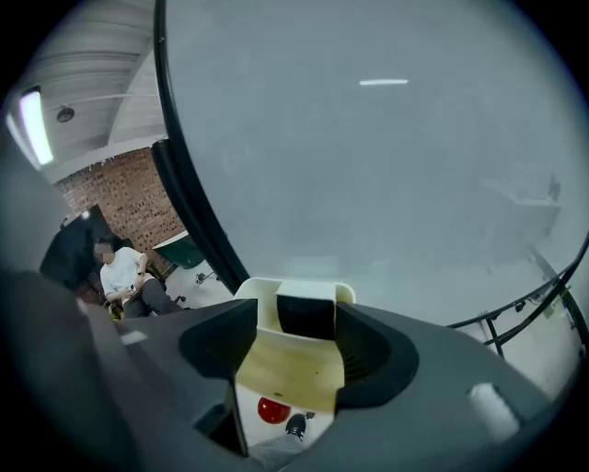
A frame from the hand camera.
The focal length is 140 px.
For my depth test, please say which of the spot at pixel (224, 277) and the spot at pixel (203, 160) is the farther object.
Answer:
the spot at pixel (224, 277)
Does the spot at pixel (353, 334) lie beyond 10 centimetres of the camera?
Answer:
Nope.
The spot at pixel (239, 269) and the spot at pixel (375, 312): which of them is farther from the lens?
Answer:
The spot at pixel (239, 269) is further away.
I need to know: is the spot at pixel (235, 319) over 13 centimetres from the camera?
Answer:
Nope.
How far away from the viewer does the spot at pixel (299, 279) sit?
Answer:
The camera is 12.3 centimetres from the spot at pixel (299, 279).
